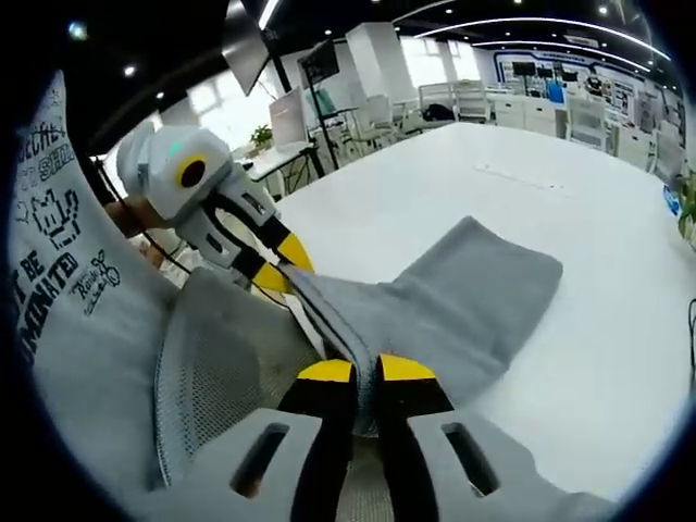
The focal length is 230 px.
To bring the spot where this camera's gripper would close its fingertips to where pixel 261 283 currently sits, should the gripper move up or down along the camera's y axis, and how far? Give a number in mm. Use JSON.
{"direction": "up", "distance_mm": 31}

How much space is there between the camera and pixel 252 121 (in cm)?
360.8

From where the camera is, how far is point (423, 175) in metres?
0.602

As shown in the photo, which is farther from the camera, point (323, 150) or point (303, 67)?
point (323, 150)

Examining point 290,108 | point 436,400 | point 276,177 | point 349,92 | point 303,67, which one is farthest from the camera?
point 349,92

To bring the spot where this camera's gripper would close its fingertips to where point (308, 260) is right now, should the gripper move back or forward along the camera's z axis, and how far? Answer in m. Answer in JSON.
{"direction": "forward", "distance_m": 0.064}

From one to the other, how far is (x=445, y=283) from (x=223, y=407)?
28.3 centimetres

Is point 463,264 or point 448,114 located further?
point 448,114

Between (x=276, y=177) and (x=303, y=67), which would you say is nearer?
(x=303, y=67)

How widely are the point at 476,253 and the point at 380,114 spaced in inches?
144.48

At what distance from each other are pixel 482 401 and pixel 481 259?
18.7 centimetres

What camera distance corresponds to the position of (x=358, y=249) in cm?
42.6

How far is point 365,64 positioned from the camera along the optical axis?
11.261 ft

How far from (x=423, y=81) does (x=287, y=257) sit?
586.8 centimetres

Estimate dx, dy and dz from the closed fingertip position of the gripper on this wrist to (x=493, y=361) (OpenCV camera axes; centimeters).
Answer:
(12.3, 5.4, 5.7)

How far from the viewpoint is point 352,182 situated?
2.299ft

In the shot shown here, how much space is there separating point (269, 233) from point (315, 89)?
208.2cm

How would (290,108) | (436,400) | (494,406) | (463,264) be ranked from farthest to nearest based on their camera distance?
(290,108), (463,264), (494,406), (436,400)

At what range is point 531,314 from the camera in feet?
0.677

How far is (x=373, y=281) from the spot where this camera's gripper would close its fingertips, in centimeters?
22.7

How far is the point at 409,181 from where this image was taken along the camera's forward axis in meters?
0.592

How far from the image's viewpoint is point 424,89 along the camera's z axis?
249.9 centimetres

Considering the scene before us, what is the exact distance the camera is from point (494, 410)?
16.2 centimetres

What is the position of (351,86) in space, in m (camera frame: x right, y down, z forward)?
(-0.173, -3.689, 4.106)

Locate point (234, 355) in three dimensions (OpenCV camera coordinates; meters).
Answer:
(-0.133, 0.108, 0.201)

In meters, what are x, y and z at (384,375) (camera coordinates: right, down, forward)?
(0.010, 0.049, 0.083)

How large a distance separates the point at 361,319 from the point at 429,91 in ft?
11.125
